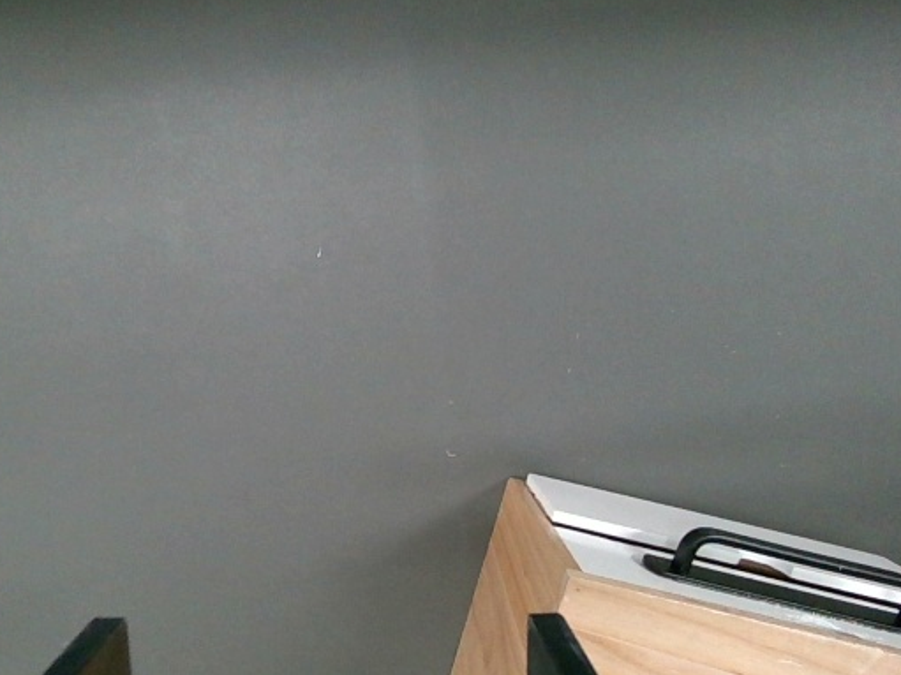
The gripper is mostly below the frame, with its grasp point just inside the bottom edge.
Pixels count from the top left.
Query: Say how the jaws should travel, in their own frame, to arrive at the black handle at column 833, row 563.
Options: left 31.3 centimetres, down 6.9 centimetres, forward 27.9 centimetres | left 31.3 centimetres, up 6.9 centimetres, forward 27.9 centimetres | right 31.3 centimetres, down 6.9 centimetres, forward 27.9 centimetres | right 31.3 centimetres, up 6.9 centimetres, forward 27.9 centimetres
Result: right 31.3 centimetres, down 6.9 centimetres, forward 27.9 centimetres
